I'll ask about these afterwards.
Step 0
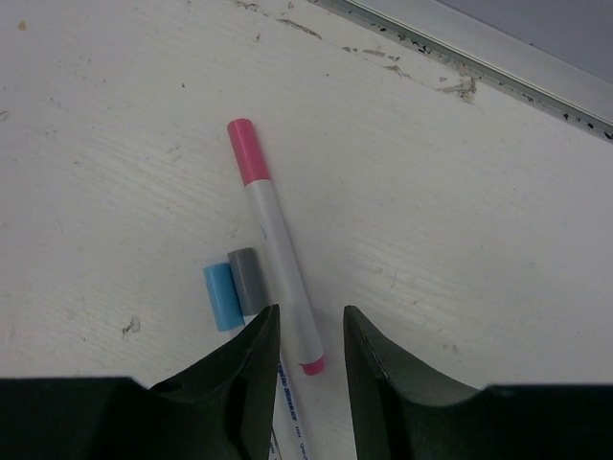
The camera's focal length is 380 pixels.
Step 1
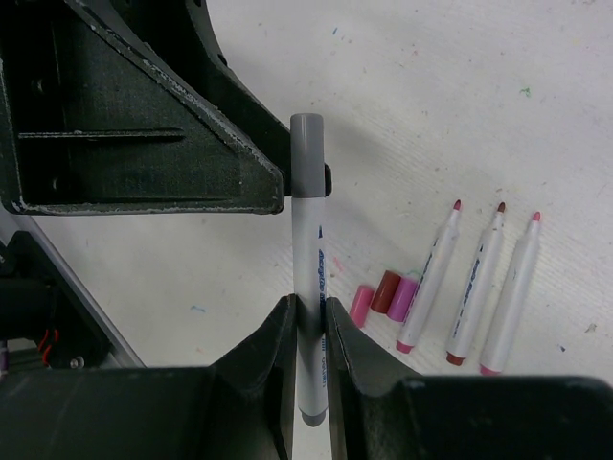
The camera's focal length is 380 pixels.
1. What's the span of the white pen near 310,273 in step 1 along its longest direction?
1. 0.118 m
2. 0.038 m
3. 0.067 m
1
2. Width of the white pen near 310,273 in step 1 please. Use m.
0.012 m
